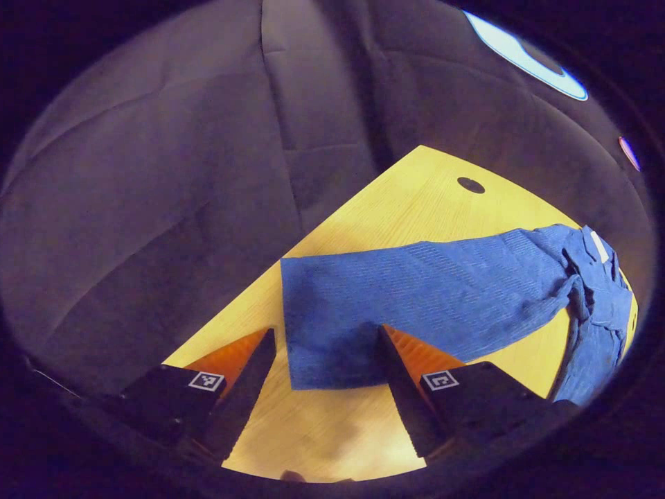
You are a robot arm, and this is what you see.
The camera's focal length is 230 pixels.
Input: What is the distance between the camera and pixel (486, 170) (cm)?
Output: 38.7
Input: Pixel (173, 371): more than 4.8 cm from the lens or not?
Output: Yes
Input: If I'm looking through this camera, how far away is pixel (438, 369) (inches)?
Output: 3.5
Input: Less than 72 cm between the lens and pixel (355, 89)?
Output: Yes
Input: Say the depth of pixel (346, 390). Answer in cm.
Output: 14.0
